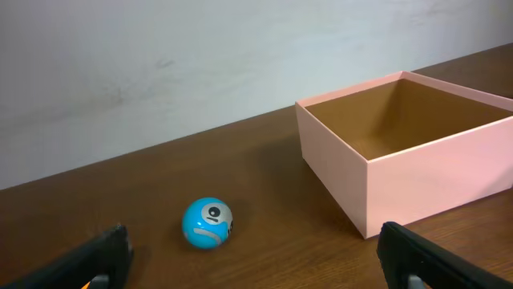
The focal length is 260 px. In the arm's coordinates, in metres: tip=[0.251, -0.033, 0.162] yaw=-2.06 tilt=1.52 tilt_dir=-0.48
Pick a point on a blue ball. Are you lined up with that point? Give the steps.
Blue ball: at (208, 222)
Where the gripper would land, going straight down: below the image
Error right in the image ~ -0.079 m
Error up in the image ~ 0.142 m
Image right, in the arm's axes = (cos(yaw), sin(yaw)) = (cos(-2.06), sin(-2.06)) = (-0.470, -0.883)
Image up, in the arm's axes = (-sin(yaw), cos(yaw)) = (0.883, -0.470)
Move = error right * image right + error up * image up = -0.079 * (-0.470, -0.883) + 0.142 * (0.883, -0.470) = (0.163, 0.003) m
Target = tip + move = (0.251, -0.033) + (0.163, 0.003) = (0.414, -0.030) m
Distance to move = sqrt(0.163**2 + 0.003**2) = 0.163 m
Lined up (within 0.02 m)? 0.163 >= 0.02, so no
